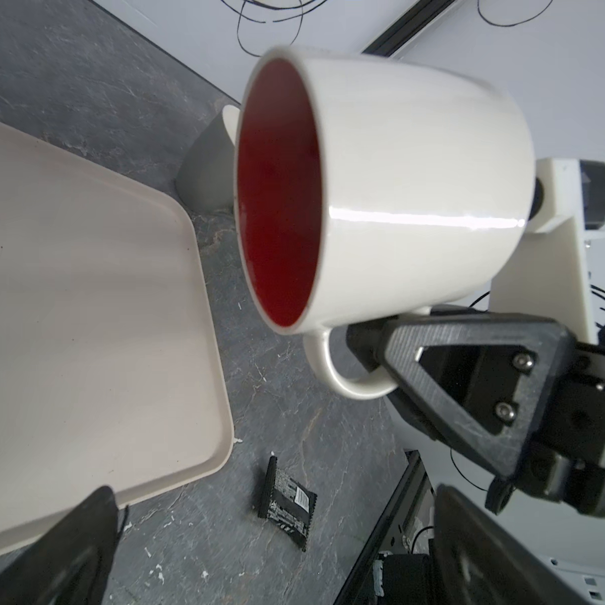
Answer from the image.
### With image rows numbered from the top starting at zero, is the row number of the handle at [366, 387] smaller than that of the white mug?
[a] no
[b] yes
[a] no

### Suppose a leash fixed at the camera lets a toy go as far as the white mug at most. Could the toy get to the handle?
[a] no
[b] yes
[a] no

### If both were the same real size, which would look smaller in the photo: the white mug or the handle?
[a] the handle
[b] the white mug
[a] the handle

